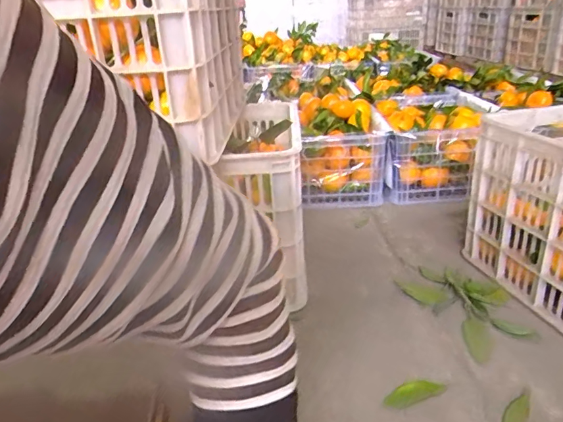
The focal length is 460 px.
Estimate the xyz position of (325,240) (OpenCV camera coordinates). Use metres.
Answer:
(0.092, 0.060, 0.947)

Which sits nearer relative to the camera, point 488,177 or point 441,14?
point 488,177

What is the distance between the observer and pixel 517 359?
1.965 feet

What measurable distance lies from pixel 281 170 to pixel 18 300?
477 mm

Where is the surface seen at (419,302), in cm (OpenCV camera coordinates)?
(22.0, 14.5, 72.8)

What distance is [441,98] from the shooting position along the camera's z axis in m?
1.275

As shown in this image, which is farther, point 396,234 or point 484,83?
point 484,83

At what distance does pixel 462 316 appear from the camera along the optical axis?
0.687m

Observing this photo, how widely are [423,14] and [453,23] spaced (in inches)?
8.11

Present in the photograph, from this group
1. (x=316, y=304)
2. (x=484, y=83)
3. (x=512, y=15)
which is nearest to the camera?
(x=316, y=304)

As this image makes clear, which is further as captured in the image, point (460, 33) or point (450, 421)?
point (460, 33)

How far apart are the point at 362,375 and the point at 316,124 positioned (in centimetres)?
60.8

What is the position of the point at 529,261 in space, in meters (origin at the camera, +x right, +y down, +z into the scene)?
(0.370, 0.075, 0.685)

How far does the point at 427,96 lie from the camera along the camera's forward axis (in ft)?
4.200

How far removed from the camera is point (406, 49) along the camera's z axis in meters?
2.194

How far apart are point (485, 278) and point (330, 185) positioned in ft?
1.294

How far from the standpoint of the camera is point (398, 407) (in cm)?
54.8

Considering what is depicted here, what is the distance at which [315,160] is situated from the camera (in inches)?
40.73

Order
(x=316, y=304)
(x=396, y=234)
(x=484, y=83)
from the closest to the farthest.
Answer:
(x=316, y=304), (x=396, y=234), (x=484, y=83)

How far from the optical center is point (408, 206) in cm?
105.3

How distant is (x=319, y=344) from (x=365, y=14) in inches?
94.84

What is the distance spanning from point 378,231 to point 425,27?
6.467 feet

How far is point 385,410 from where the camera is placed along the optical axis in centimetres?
54.4
